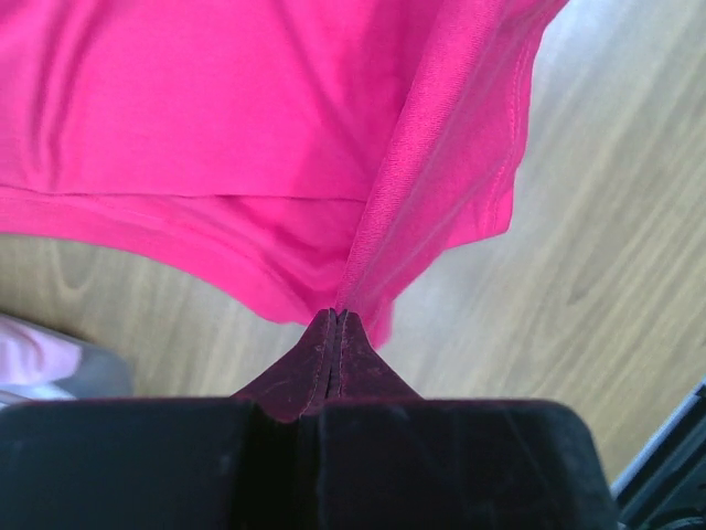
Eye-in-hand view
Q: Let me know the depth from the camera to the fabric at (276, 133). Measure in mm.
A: 219 mm.
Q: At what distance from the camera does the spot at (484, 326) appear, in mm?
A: 263 mm.
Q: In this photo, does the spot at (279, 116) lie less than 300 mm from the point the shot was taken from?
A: Yes.
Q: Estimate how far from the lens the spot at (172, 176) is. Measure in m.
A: 0.224 m.
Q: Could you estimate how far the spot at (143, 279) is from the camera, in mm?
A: 253 mm.
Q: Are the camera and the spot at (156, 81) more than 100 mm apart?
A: Yes.
